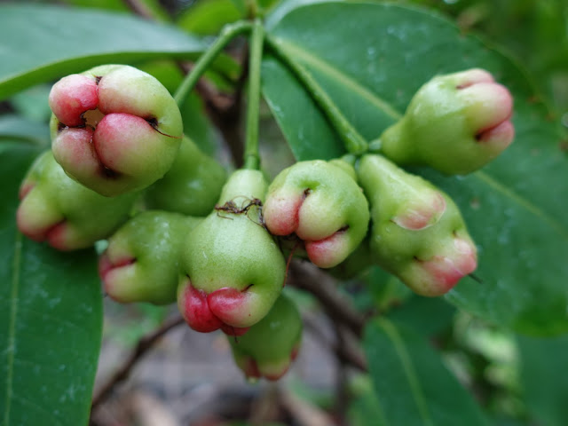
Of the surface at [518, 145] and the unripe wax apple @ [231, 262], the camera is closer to the unripe wax apple @ [231, 262].
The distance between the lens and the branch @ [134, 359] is 0.311 m.
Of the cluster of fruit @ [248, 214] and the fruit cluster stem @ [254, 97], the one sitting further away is the fruit cluster stem.
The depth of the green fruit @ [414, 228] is 0.200 m.
